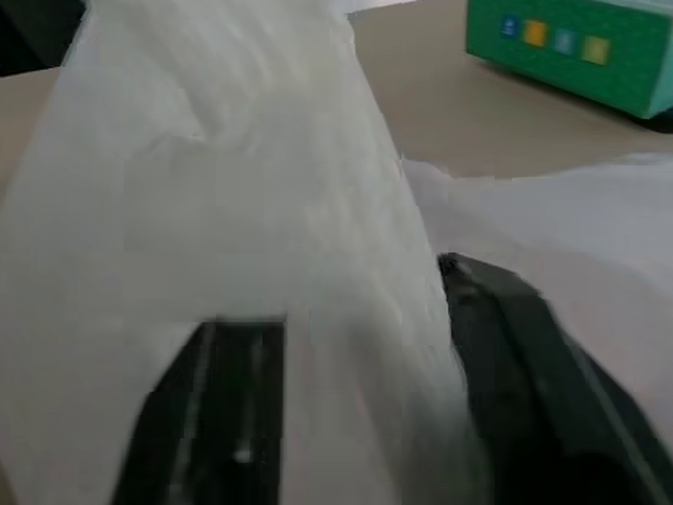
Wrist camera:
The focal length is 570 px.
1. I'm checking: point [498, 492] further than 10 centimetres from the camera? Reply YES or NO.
NO
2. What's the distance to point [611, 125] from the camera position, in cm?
Close to 41.4 centimetres.
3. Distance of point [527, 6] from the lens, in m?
Depth: 0.453 metres.
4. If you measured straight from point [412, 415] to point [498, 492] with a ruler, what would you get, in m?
It comes to 0.012 metres.
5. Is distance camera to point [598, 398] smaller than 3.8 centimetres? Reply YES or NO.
NO
